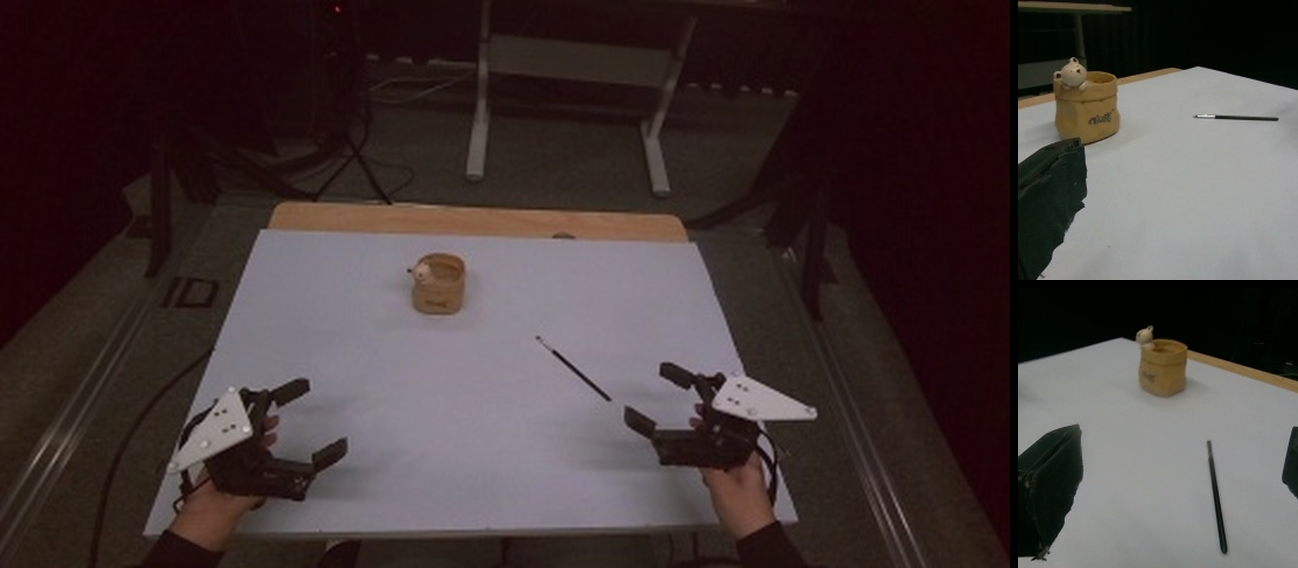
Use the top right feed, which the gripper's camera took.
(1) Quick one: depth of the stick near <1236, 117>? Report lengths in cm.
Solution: 43.2 cm
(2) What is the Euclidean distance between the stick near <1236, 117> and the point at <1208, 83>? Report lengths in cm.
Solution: 21.0 cm
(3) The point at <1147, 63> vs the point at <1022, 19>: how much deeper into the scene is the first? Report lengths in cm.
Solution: 117.3 cm
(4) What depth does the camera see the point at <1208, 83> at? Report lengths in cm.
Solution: 61.6 cm
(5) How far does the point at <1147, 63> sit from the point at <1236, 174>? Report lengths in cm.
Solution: 263.8 cm
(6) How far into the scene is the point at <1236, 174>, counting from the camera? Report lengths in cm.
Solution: 29.0 cm
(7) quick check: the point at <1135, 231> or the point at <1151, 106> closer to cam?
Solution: The point at <1135, 231>
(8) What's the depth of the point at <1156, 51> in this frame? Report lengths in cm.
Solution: 169.1 cm
